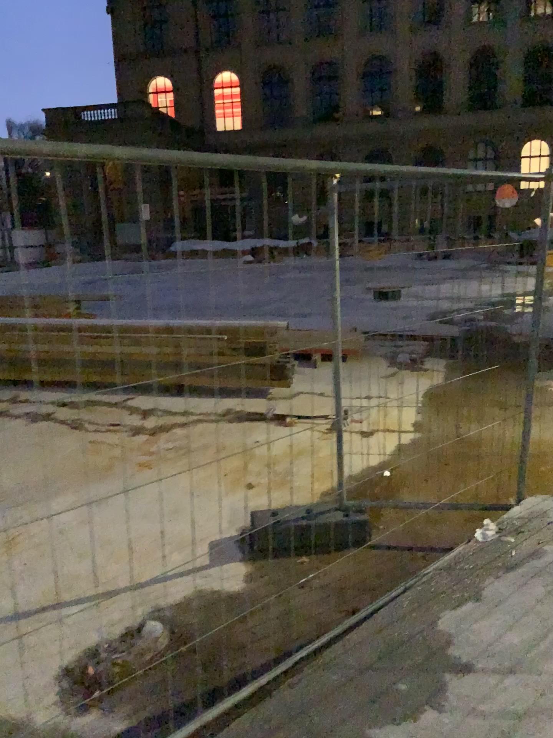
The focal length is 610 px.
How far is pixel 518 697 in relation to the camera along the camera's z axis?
2004mm

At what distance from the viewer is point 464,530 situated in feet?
10.7

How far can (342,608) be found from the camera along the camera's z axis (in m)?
2.75

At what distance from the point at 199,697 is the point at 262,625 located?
0.41 meters

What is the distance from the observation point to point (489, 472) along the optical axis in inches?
128

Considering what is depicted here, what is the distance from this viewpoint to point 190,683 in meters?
2.38

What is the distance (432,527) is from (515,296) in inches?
50.6

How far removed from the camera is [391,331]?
251cm

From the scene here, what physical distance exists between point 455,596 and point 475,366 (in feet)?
3.52

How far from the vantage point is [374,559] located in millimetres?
3059

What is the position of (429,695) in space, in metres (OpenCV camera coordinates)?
(0.51, 1.11, 2.04)

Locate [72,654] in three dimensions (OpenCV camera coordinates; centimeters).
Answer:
(-85, 123, 256)

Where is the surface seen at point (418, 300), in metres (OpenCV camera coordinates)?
(0.59, -0.25, 2.55)

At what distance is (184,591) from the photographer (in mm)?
3059

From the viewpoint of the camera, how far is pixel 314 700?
206 centimetres
